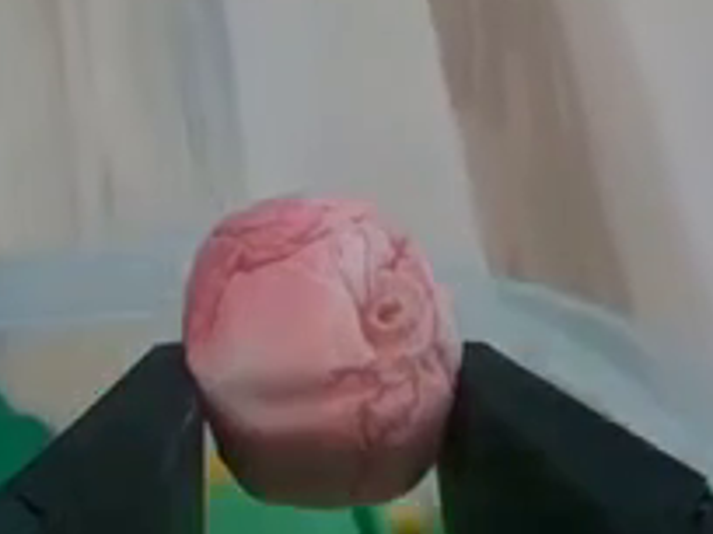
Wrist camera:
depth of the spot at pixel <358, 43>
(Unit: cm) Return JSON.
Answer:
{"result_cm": 23.6}
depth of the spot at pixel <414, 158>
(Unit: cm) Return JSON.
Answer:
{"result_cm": 22.7}
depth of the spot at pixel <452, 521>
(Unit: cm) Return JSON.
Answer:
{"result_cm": 10.2}
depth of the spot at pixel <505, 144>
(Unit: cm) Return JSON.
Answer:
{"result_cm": 23.3}
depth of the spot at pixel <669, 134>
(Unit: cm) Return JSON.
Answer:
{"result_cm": 24.3}
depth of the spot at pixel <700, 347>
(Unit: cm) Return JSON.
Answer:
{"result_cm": 22.3}
